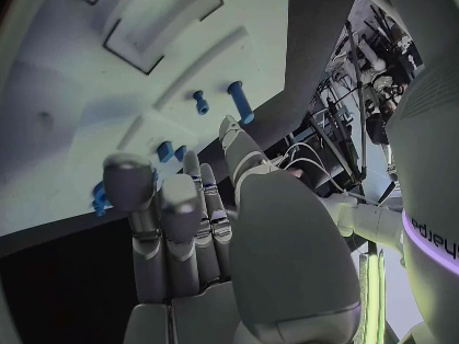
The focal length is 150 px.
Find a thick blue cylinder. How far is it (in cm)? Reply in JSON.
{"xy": [234, 90], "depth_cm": 16.5}
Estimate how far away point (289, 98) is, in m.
0.314
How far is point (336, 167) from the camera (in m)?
1.322
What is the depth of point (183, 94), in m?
0.136
